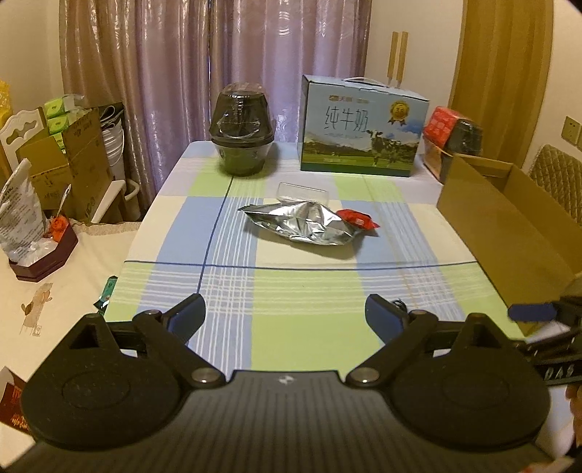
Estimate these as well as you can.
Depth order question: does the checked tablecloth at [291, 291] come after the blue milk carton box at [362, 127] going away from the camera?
no

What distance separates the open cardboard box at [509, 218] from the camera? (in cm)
About 31.0 cm.

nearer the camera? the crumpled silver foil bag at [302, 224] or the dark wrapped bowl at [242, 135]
The crumpled silver foil bag is in front.

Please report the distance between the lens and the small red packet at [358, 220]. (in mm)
I'd estimate 418 mm.

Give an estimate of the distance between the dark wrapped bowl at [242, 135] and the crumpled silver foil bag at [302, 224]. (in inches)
Just about 8.4 in.

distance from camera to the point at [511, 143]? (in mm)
It's roughly 728 mm from the lens.

